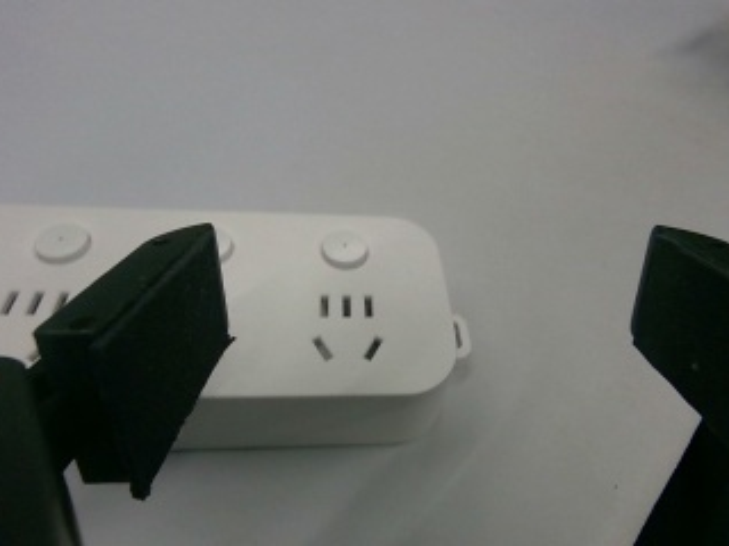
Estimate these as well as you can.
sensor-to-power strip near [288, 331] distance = 13.9 centimeters
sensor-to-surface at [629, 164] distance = 26.1 centimeters
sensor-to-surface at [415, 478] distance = 14.4 centimeters
